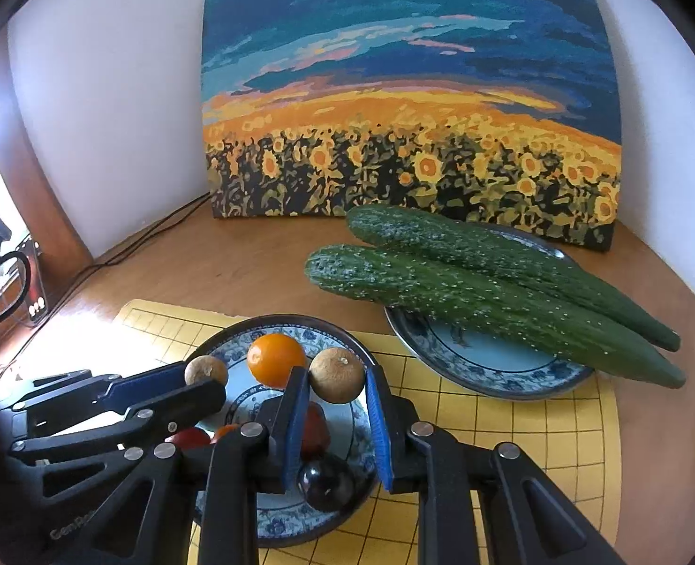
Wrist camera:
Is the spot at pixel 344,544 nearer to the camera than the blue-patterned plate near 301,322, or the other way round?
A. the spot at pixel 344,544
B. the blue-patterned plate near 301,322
A. the spot at pixel 344,544
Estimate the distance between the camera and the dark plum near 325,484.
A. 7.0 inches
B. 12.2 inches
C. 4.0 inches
C. 4.0 inches
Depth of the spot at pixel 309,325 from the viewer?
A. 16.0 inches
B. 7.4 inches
B. 7.4 inches
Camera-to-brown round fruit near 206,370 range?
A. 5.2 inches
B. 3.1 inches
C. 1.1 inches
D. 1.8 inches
A. 5.2 inches
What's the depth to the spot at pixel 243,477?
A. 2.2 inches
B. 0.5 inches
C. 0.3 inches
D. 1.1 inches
A. 2.2 inches
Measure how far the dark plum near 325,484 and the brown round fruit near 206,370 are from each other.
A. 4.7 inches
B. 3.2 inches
B. 3.2 inches
